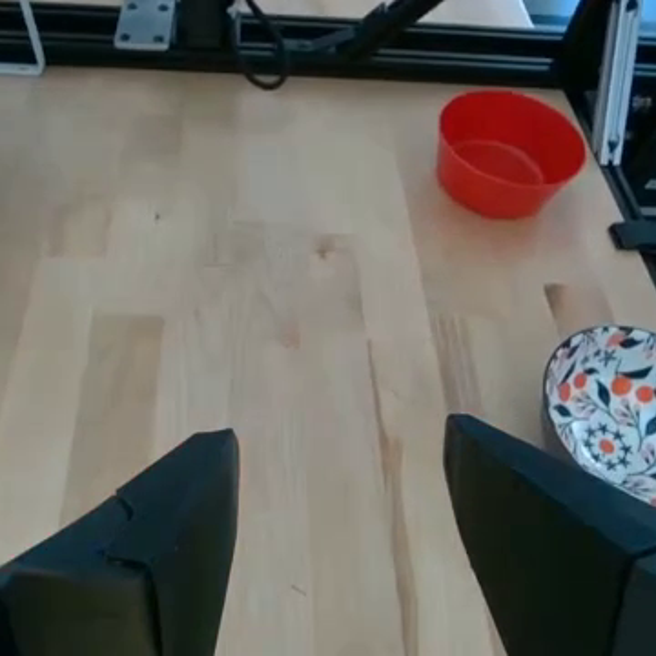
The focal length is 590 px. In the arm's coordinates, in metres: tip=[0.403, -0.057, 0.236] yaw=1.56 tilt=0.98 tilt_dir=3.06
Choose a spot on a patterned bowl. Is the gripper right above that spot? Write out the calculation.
Patterned bowl: at (651, 410)
Where the gripper would land: (260, 645)
Gap right in the image ≈ 0.242 m
Gap up in the image ≈ 0.129 m
Image right, in the arm's axes = (cos(yaw), sin(yaw)) = (cos(1.56), sin(1.56)) = (0.011, 1.000)
Image up, in the arm's axes = (-sin(yaw), cos(yaw)) = (-1.000, 0.011)
Move = gap right · image right + gap up · image up = 0.242 · (0.011, 1.000) + 0.129 · (-1.000, 0.011) = (-0.126, 0.243) m
Goal = tip + move = (0.403, -0.057) + (-0.126, 0.243) = (0.277, 0.186) m
Distance to move = √((-0.126)² + 0.243²) = 0.274 m
Lined up (within 0.02 m)? 0.274 ≥ 0.02, so no
